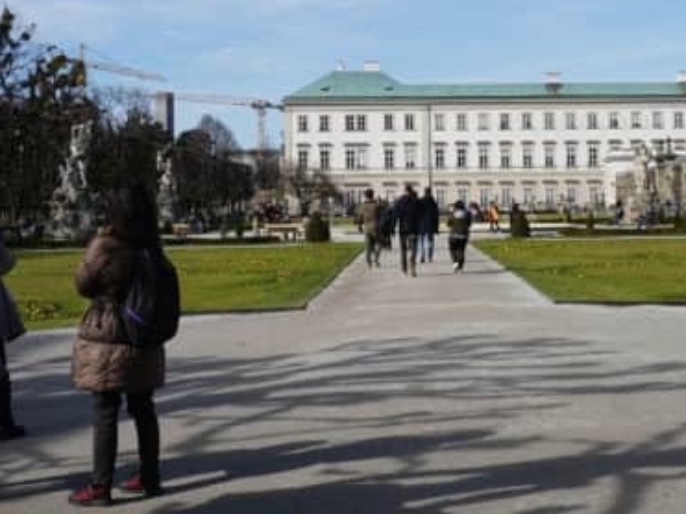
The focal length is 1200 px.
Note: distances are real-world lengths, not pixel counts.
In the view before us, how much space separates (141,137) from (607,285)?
40.3m

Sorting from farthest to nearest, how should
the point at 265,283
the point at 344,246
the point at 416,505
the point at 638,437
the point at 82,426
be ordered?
the point at 344,246 → the point at 265,283 → the point at 82,426 → the point at 638,437 → the point at 416,505

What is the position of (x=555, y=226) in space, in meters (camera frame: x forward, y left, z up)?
(57.49, -10.38, 1.47)

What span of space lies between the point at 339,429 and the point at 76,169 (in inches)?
1511

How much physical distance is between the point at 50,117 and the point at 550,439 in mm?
42808

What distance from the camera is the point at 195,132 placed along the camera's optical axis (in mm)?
74994

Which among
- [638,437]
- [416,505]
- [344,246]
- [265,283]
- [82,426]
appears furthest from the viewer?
[344,246]

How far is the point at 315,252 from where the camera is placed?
3454 cm

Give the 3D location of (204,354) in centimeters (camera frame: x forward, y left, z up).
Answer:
(1190, 131, -93)

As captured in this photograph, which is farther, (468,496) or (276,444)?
(276,444)

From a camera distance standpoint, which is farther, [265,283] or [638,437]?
[265,283]

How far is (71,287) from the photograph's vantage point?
73.7 ft

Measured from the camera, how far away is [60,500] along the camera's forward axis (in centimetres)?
622

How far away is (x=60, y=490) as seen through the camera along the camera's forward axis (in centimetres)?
644

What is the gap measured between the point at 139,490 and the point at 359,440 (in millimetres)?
1520

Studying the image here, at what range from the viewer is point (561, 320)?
46.2 ft

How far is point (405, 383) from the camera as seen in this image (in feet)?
31.2

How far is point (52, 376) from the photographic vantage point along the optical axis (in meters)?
11.1

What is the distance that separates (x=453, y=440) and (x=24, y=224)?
46.4 metres

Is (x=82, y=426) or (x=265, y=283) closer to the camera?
(x=82, y=426)

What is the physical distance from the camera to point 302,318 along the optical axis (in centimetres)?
1504

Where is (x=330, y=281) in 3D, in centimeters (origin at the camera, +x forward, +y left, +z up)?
(2200, 20, -44)

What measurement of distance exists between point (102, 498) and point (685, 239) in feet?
121
